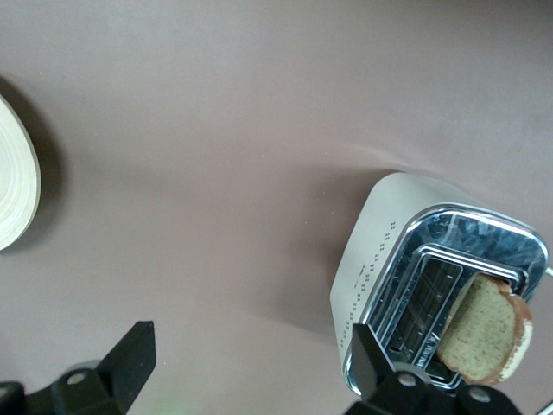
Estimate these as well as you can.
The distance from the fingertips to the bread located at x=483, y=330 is 27.6cm.
